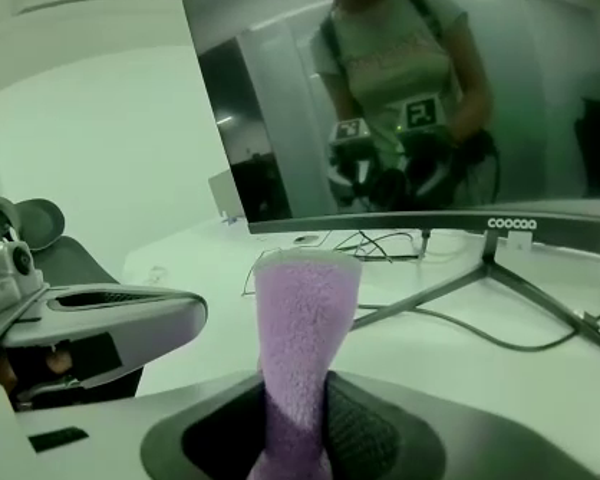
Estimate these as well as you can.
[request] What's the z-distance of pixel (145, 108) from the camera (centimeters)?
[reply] 122.5cm
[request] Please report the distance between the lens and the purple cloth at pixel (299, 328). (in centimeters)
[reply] 9.0cm
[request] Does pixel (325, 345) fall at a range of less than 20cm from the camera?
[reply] yes
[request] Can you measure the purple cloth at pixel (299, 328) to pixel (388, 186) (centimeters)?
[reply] 16.1cm
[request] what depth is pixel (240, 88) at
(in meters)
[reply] 0.226m
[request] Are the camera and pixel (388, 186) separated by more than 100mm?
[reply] yes
